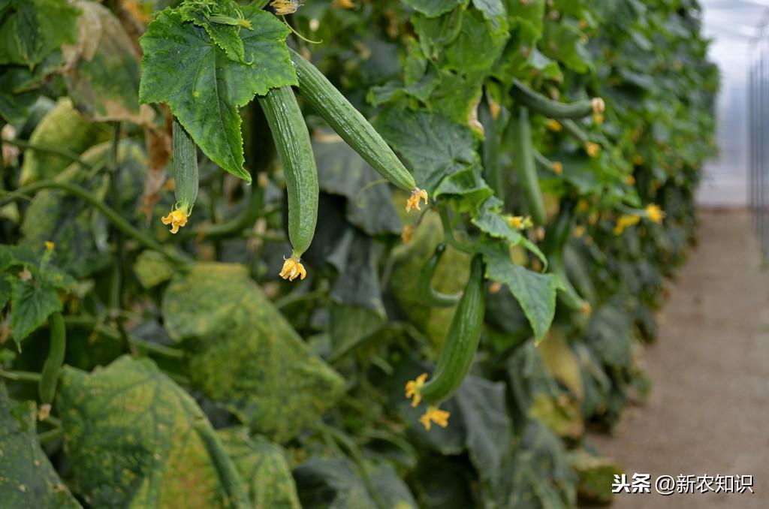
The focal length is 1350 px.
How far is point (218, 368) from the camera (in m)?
1.462
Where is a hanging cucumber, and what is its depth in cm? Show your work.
Position in the image: (294, 172)
Endpoints: (285, 86), (306, 275)
Size in the image = √((306 − 285)² + (275 − 86)²) = 190 px
Real size ≈ 14.5 cm
Depth = focal length × real size ÷ size in the image = 1350 × 14.5 ÷ 190 = 103.0 cm
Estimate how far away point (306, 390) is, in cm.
151.4
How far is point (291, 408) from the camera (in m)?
1.501
